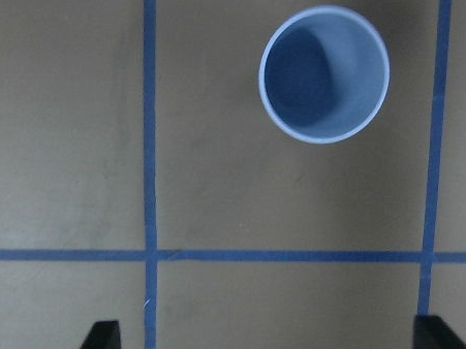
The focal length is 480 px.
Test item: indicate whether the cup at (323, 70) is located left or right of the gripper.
I'm going with right.
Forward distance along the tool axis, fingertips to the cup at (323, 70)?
Roughly 9.5 in.
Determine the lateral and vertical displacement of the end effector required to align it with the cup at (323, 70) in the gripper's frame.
You'd move 2.5 in to the right and 4.0 in up.
